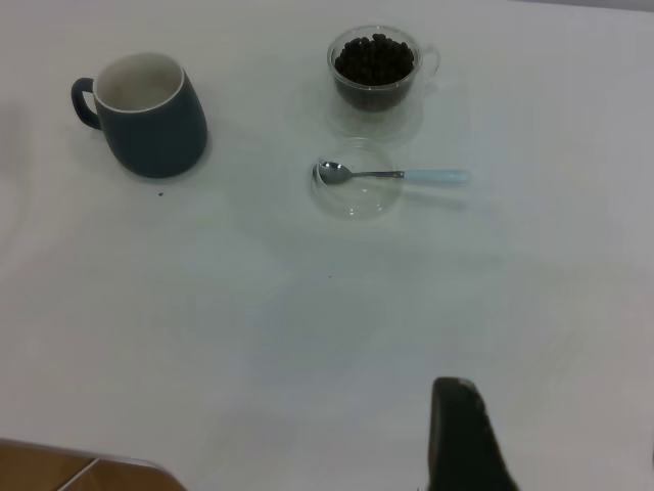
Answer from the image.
measured depth of the spot at pixel (616, 412) (centimeters) = 47.0
Distance (the spot at pixel (123, 59), the spot at pixel (504, 94)) (centimeters) = 37.5
the spot at pixel (123, 59) depth value (centimeters) = 56.5
point-to-point distance the spot at pixel (343, 371)–the spot at pixel (199, 161) (centimeters) = 26.0
the spot at pixel (640, 411) → the spot at pixel (340, 392) length (centimeters) = 22.4
